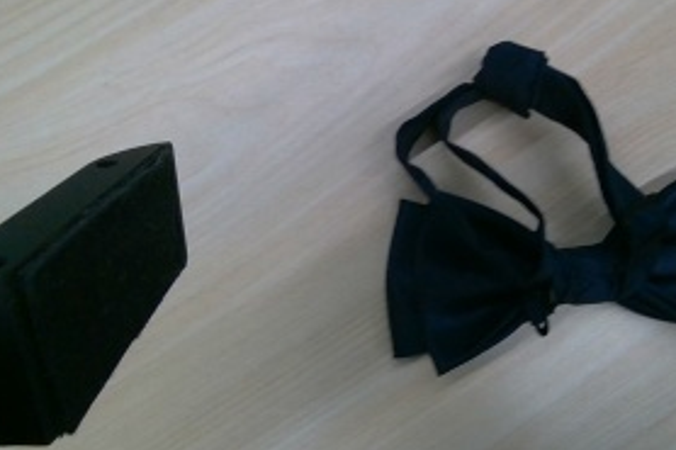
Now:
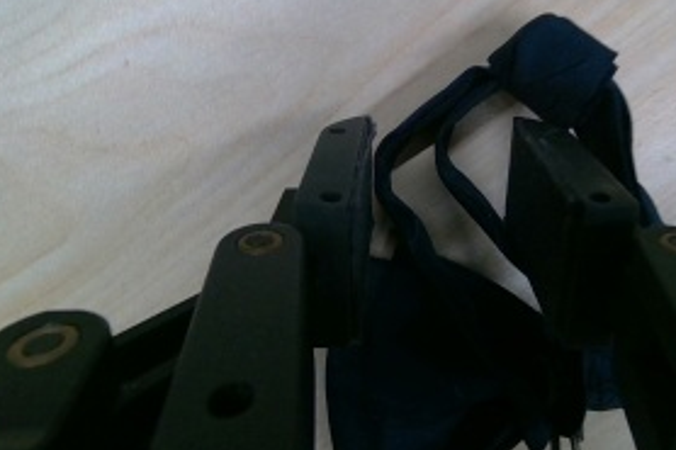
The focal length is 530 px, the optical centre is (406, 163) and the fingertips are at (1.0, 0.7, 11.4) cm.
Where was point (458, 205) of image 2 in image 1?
[464, 165]
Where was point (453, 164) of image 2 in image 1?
[455, 143]
